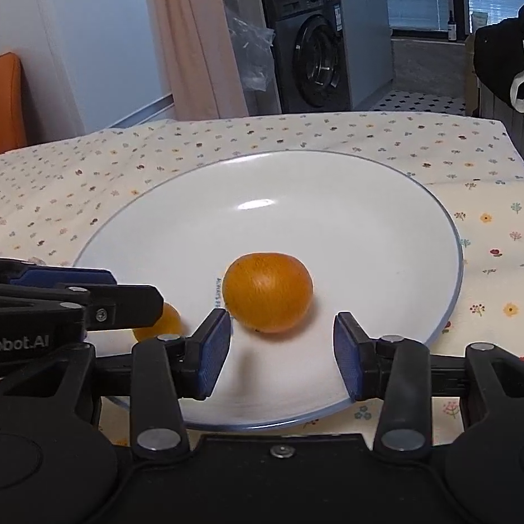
Input: To get the large white plate located at x=371, y=209 more centred, should the arm rotate the camera a bit right?
Output: Yes
Input: Swinging the camera to the right, is the large white plate located at x=371, y=209 lost from view later or earlier than the middle of the current shot?
Output: Later
